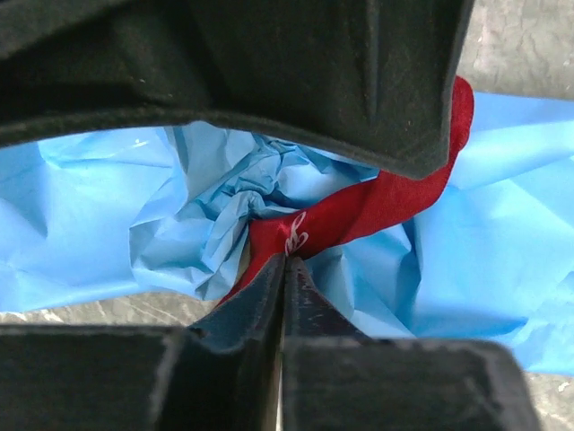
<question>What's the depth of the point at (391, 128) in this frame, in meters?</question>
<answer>approximately 0.095 meters</answer>
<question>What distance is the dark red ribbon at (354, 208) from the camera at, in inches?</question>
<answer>approximately 5.3 inches</answer>
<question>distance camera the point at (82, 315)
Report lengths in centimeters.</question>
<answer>approximately 22.8 centimeters</answer>
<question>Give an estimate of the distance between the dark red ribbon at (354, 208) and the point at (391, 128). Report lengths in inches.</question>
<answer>approximately 1.7 inches</answer>
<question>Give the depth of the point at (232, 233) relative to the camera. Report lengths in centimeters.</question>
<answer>approximately 16.5 centimeters</answer>
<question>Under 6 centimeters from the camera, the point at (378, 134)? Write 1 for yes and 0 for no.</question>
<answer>0</answer>
